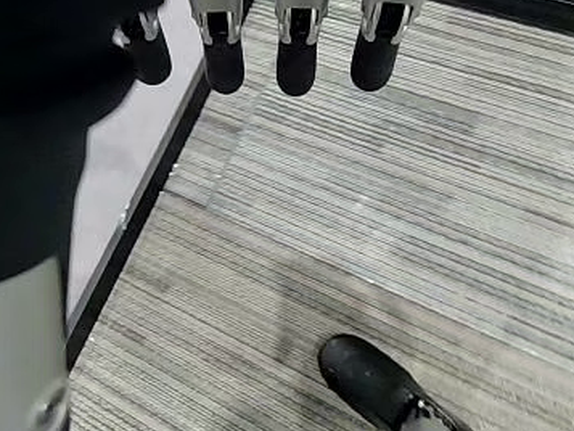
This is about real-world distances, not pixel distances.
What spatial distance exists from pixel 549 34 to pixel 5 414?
72.6cm

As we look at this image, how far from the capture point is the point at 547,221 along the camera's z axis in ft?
1.984

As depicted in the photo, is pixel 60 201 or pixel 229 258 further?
pixel 229 258

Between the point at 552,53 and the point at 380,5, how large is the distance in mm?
592

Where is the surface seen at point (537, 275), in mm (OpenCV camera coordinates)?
(282, 67, 594)

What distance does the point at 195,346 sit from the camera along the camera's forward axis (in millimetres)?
627

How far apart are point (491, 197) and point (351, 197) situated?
0.164m

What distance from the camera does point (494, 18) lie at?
0.656 metres

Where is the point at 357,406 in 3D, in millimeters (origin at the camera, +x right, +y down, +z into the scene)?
(75, 204, 561)

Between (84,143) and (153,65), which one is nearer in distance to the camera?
(84,143)

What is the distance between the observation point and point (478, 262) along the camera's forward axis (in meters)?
0.606

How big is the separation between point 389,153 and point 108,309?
409 millimetres

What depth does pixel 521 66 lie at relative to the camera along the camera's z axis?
2.106 ft

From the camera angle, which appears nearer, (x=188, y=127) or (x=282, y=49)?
(x=282, y=49)

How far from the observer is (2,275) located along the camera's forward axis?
5.9 centimetres

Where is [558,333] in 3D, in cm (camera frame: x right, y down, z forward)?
(29.6, 12.8, 58.0)

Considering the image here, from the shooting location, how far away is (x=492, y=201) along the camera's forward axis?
617mm

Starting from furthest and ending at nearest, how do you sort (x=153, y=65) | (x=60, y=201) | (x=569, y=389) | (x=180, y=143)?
(x=180, y=143), (x=569, y=389), (x=153, y=65), (x=60, y=201)

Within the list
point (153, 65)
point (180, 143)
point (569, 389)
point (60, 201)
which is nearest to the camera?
point (60, 201)

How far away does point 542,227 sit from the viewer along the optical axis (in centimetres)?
60.4

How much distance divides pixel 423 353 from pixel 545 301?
14.6cm

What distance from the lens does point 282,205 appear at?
64.8 centimetres

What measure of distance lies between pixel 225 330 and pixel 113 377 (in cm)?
15.2
